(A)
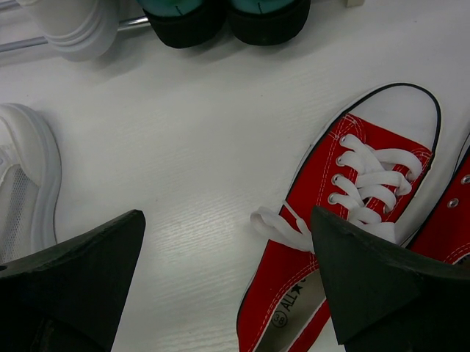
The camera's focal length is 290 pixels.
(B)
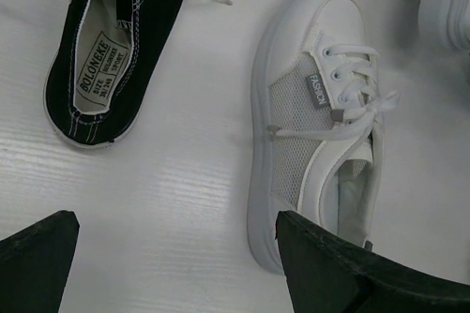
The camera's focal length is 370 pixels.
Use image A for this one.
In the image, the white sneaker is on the left.
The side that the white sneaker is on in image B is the right.
